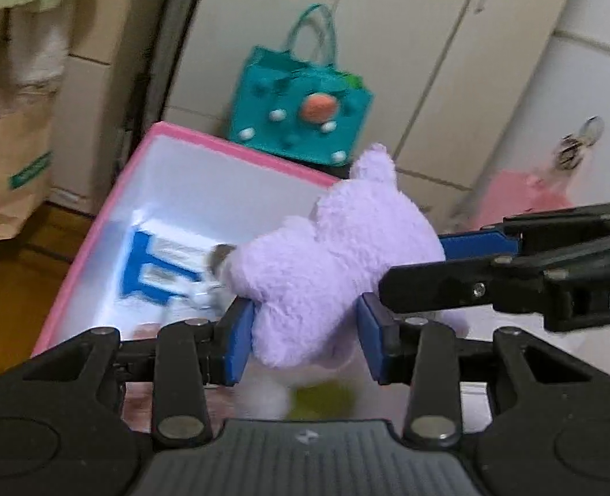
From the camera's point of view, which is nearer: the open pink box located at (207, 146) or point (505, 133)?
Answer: The open pink box located at (207, 146)
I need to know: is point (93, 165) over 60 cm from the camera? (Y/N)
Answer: Y
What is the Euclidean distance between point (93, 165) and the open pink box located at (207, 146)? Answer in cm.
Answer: 99.9 cm
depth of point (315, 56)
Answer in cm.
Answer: 101.0 cm
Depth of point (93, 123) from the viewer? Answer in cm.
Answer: 110.6 cm
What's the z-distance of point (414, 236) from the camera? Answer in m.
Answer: 0.173 m
